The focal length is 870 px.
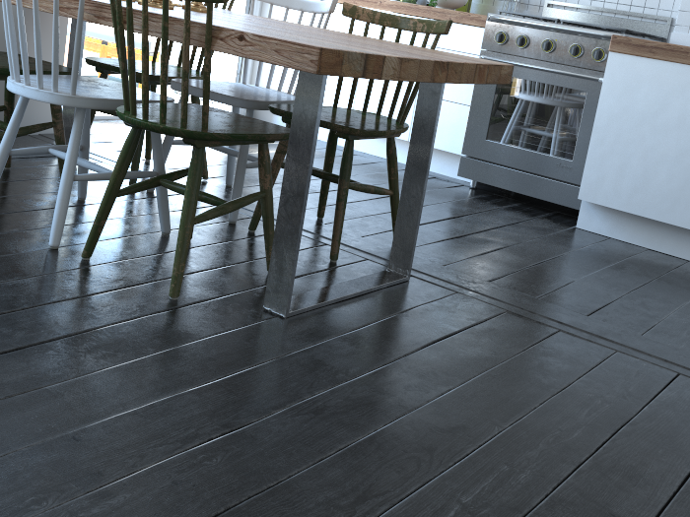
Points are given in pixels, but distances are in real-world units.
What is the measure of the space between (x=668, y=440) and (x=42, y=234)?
5.97ft

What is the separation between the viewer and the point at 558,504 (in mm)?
1632

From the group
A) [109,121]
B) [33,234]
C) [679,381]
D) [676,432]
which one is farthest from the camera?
[109,121]

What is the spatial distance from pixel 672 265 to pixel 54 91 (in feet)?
8.09

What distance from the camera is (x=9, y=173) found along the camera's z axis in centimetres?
324

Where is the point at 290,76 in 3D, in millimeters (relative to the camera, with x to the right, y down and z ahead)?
(-329, -1092, 5129)

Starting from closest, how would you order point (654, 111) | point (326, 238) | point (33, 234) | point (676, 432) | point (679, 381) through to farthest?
point (676, 432)
point (679, 381)
point (33, 234)
point (326, 238)
point (654, 111)

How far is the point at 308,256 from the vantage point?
2849mm

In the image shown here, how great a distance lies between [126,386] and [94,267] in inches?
28.2

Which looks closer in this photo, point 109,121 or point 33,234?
point 33,234

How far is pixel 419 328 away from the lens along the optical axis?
2384 millimetres

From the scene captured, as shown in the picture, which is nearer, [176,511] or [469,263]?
[176,511]

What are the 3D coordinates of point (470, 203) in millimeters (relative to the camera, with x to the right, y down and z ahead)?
(593, -261, 4082)

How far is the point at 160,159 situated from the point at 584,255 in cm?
172

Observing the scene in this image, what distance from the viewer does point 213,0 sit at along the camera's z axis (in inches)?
80.7

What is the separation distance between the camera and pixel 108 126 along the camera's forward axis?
448cm

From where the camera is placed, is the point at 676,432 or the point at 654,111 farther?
the point at 654,111

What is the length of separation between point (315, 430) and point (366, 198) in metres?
2.17

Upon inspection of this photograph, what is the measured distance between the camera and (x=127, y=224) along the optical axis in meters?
2.88

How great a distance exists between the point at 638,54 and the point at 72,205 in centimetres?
235

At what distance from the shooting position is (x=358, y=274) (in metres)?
2.76

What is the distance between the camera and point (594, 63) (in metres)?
3.88

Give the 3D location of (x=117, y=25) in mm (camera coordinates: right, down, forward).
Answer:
(-599, -614, 2244)
